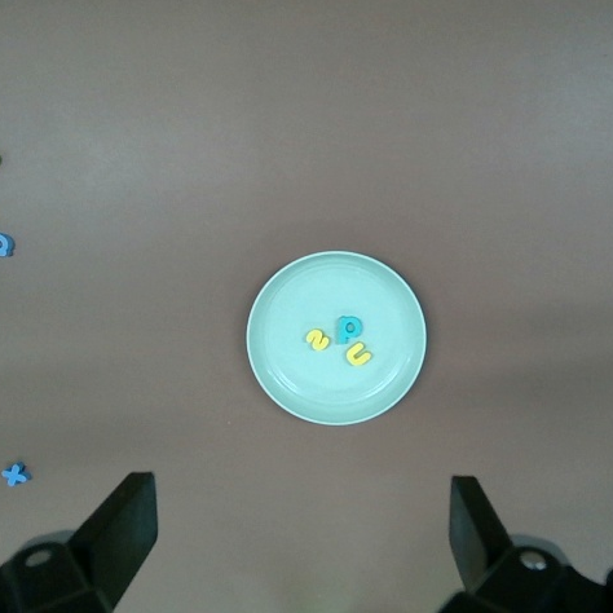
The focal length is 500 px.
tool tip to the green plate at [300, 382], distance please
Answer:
42.2 cm.
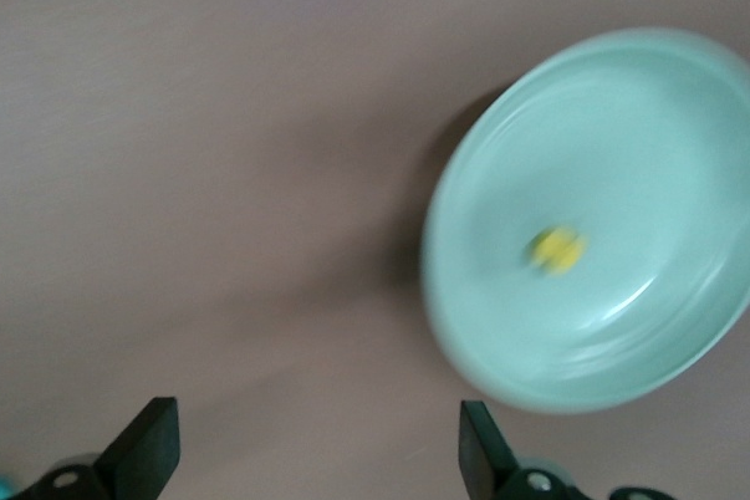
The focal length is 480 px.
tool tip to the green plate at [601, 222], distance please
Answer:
19.1 cm.
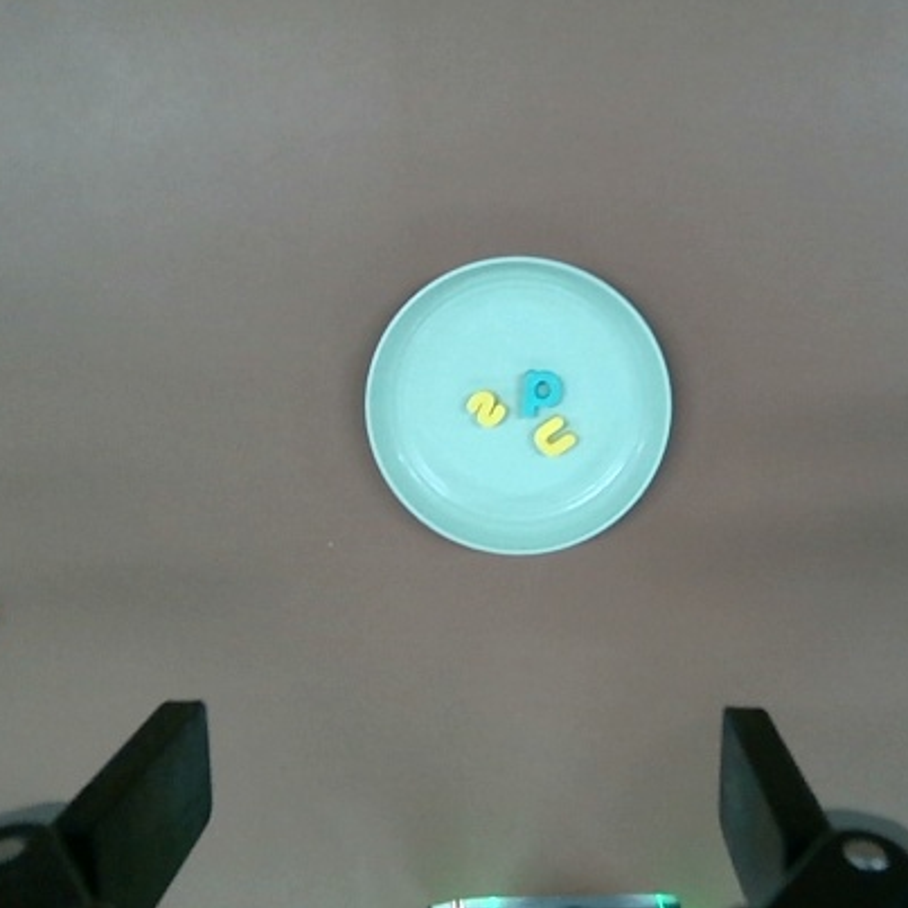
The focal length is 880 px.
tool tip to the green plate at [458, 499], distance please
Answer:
43.7 cm.
